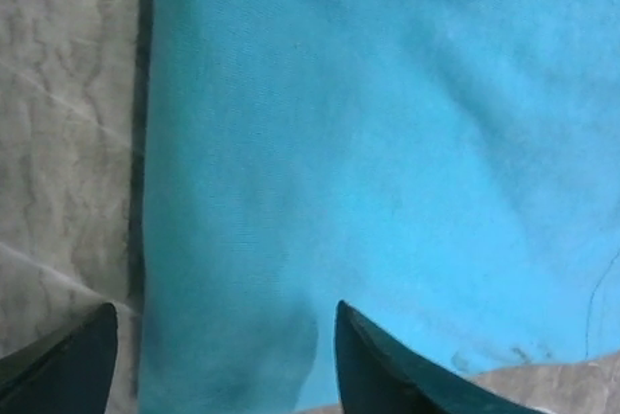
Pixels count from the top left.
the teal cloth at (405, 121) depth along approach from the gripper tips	4.5 cm.
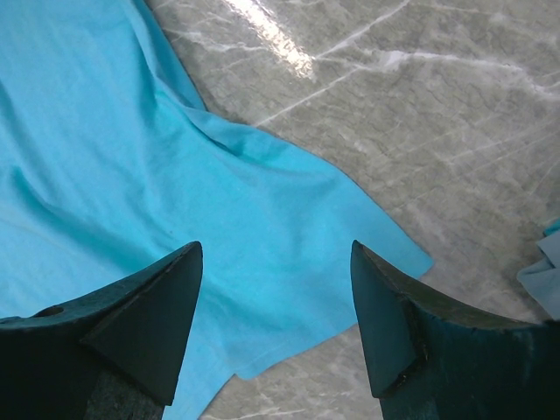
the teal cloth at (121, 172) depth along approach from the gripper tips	11.6 cm.
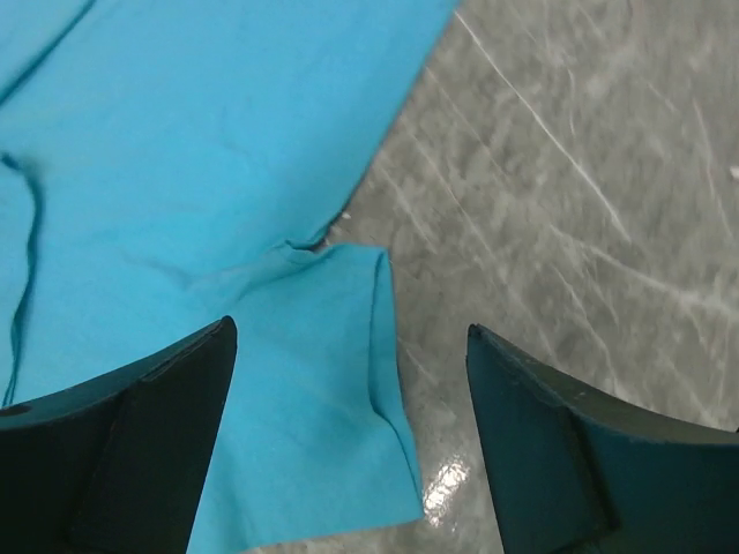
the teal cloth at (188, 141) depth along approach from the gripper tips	17.4 cm.
